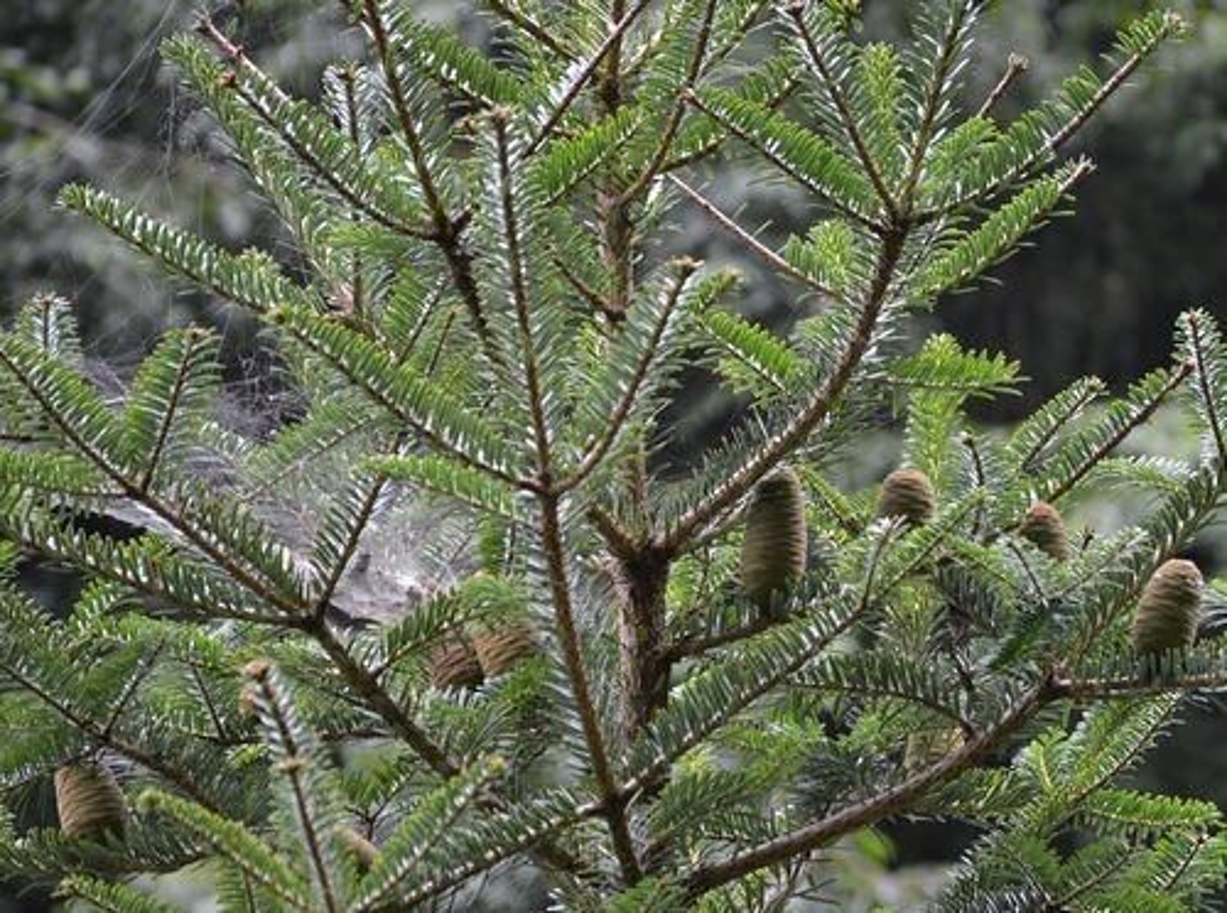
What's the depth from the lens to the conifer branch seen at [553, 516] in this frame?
175.7 cm
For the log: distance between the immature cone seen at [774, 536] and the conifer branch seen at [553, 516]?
18.6 cm
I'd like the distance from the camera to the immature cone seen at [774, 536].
189.0 cm
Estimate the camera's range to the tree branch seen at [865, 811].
190.7 cm
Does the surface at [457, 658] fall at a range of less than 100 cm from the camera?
no
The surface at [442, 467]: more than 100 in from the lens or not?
no
